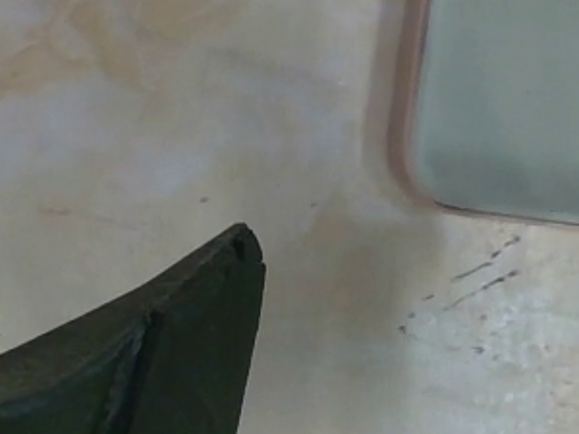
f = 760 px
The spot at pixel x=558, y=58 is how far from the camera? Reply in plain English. The spot at pixel x=558, y=58 has a depth from the camera of 191 millimetres.
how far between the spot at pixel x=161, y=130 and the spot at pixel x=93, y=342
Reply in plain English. Measured in 3D, the distance from the spot at pixel x=161, y=130 to the spot at pixel x=93, y=342 is 92 millimetres.
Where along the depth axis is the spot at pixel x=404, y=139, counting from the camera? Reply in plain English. The camera is separated from the spot at pixel x=404, y=139 by 188 millimetres.
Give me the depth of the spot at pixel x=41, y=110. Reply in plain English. In camera coordinates, the spot at pixel x=41, y=110 has a depth of 178 millimetres.
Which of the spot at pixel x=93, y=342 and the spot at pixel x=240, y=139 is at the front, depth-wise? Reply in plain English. Between the spot at pixel x=93, y=342 and the spot at pixel x=240, y=139, the one closer to the camera is the spot at pixel x=93, y=342.
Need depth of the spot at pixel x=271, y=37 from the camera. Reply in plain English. Along the camera's viewing axis, the spot at pixel x=271, y=37 is 183 millimetres out.
